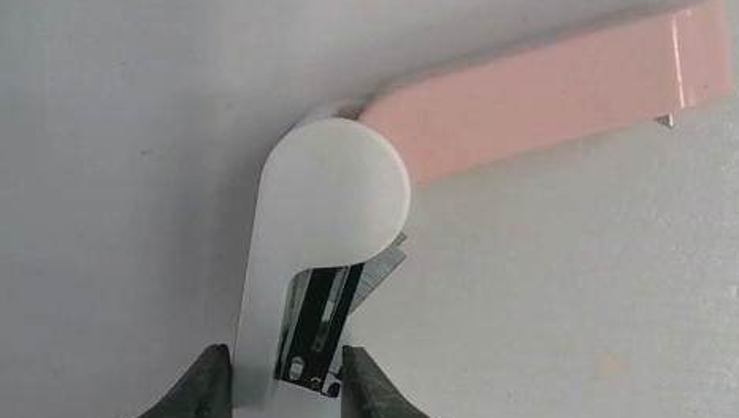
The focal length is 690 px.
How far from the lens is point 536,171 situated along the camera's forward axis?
13.9 centimetres

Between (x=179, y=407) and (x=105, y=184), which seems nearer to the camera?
(x=179, y=407)

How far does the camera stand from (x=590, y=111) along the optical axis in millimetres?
114

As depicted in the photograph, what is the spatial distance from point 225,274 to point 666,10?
0.326 ft

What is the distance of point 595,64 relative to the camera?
112 millimetres

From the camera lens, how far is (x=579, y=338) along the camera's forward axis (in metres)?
0.145

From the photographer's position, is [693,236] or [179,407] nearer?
[179,407]

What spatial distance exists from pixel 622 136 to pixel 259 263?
7.2 cm

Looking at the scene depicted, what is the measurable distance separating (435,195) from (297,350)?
0.139 ft

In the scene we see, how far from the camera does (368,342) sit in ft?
0.501

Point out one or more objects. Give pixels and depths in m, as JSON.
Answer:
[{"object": "open pink-and-white stapler", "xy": [546, 83], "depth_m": 0.113}]

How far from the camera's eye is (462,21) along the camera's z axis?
0.444 ft

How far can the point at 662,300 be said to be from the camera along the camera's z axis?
141mm

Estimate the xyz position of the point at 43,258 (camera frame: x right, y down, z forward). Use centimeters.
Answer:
(-8.1, 1.2, 16.2)

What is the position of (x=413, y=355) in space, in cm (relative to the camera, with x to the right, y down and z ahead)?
(0.9, 3.3, 15.2)

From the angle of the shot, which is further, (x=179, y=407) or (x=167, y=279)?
(x=167, y=279)

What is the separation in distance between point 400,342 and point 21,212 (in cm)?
9.7

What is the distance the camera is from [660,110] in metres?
0.113
